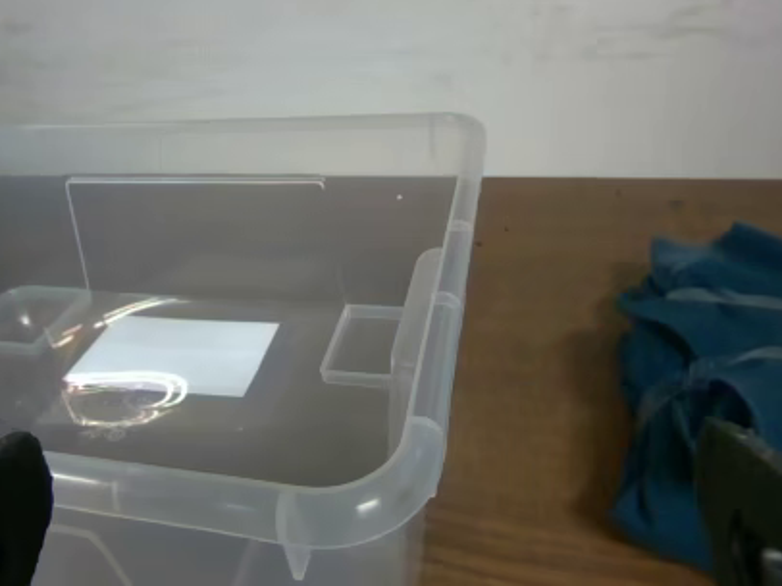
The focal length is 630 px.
Say whether the container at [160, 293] is less than 80 cm from the pincer tips. Yes or no? -> Yes
